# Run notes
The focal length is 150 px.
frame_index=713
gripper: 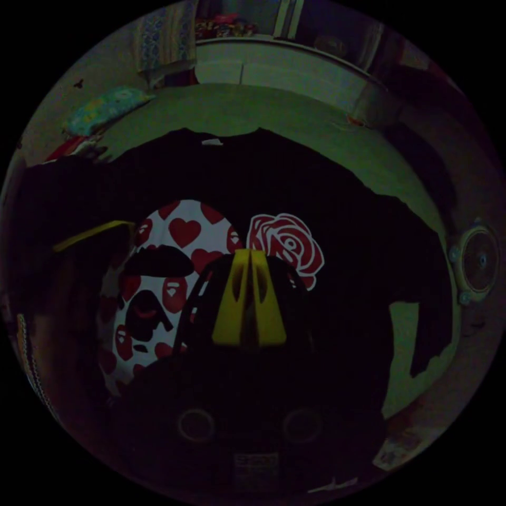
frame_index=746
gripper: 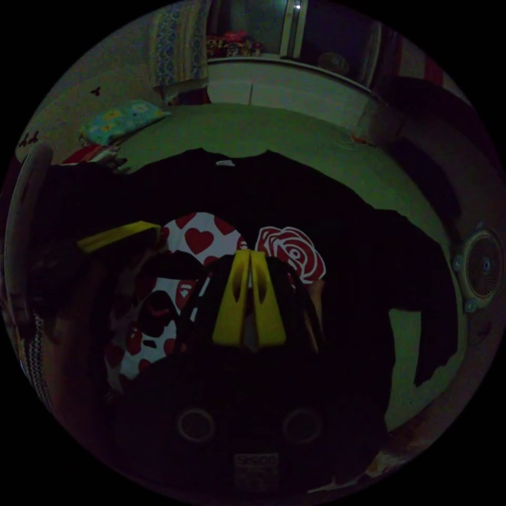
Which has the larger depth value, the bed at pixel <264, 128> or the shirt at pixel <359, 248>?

the bed

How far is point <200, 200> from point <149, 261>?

15.8 cm

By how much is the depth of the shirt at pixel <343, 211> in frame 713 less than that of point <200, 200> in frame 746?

3.8 cm

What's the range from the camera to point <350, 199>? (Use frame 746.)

30.3 cm

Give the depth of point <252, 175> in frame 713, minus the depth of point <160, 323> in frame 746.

7.2 cm

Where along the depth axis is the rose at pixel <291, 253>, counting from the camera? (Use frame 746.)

24.2 cm

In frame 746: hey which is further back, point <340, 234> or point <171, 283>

point <340, 234>

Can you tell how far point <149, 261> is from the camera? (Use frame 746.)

22.2 cm

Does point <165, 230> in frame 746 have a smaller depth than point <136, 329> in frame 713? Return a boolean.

false

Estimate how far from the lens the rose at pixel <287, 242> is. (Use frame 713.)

21.8 cm

